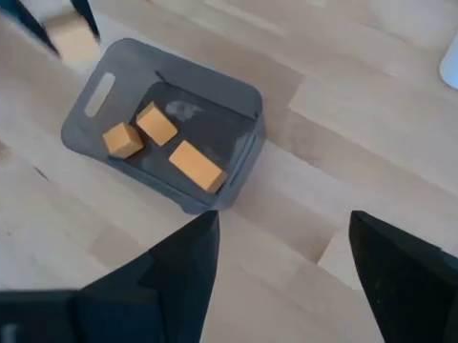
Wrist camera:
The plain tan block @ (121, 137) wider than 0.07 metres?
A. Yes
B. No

B.

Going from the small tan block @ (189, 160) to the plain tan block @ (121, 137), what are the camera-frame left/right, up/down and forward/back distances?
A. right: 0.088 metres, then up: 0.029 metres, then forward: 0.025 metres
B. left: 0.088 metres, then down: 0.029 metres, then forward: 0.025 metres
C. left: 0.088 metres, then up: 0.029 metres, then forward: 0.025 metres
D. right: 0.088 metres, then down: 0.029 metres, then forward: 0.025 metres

C.

